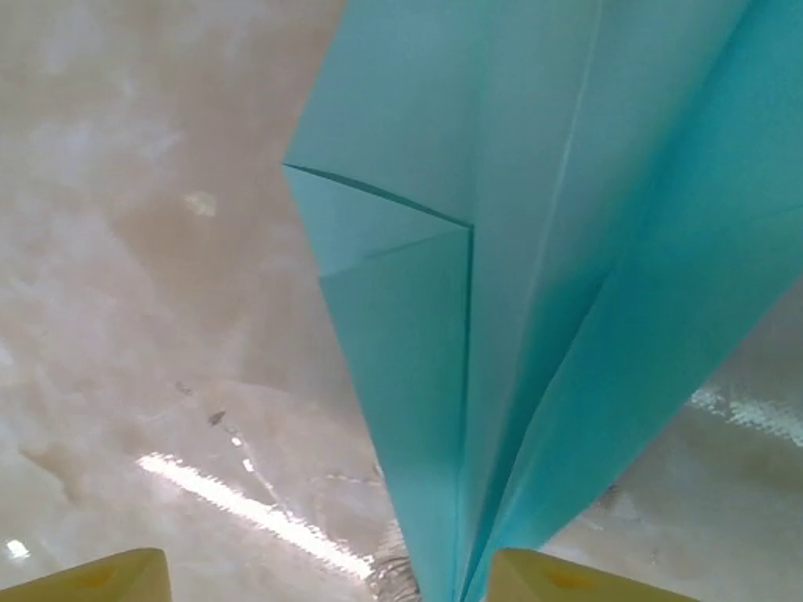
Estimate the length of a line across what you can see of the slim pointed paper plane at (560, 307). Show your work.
Actual size ~ 9.8 cm
Opposite edges: (334, 322), (781, 294)
Size in pixels = sqrt((781 - 334)**2 + (322 - 294)**2) = 448 px
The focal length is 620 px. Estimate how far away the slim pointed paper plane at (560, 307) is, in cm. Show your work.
Distance from the camera = focal length * actual size / size in pixels = 620 * 9.8 / 448 = 13.6 cm
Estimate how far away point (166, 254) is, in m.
0.171
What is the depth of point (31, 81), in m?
0.182
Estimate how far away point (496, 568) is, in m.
0.089
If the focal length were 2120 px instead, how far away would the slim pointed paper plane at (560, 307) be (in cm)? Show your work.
Distance from the camera = focal length * actual size / size in pixels = 2120 * 9.8 / 448 = 46.4 cm
